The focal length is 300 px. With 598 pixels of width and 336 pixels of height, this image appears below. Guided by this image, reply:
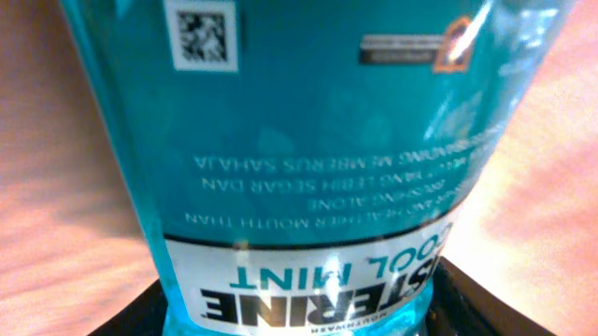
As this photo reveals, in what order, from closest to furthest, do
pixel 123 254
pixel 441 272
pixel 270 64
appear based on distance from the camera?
pixel 270 64, pixel 441 272, pixel 123 254

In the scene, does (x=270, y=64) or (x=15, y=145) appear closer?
(x=270, y=64)

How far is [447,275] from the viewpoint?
2.59 inches

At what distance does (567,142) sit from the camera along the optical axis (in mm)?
87

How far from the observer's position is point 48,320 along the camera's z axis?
112 mm

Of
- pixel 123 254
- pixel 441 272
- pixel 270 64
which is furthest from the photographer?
pixel 123 254

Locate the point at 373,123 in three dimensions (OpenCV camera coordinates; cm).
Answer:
(1.1, -0.6, 4.2)

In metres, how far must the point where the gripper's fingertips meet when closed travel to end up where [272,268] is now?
0.046

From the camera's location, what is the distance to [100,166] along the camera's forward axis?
7.7 cm

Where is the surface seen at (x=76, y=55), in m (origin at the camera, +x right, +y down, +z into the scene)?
(-0.046, -0.023, 0.062)

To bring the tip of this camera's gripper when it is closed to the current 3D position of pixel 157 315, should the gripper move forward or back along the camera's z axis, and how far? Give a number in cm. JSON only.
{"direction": "back", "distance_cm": 3.3}

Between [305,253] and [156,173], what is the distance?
0.028 meters

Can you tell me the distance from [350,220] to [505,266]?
0.108 metres

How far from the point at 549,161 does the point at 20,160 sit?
0.478ft

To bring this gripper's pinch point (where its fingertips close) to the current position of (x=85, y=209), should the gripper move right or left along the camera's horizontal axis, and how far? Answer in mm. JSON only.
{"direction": "left", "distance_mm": 59}

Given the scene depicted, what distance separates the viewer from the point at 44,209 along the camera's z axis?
83 mm

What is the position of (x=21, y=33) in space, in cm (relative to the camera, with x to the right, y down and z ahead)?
(-5.3, -2.6, 5.9)

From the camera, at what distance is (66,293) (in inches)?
4.10

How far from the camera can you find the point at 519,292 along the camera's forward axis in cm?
13.2

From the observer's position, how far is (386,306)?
61 mm

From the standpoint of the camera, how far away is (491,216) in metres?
0.102

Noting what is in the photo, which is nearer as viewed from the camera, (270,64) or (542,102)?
(270,64)

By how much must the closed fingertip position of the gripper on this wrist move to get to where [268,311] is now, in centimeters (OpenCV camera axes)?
(-0.5, -0.7, -3.7)

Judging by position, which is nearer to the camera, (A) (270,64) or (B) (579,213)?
(A) (270,64)

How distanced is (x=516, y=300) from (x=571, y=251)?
0.033 m

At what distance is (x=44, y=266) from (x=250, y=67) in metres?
0.104

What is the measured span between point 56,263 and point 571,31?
0.155 metres
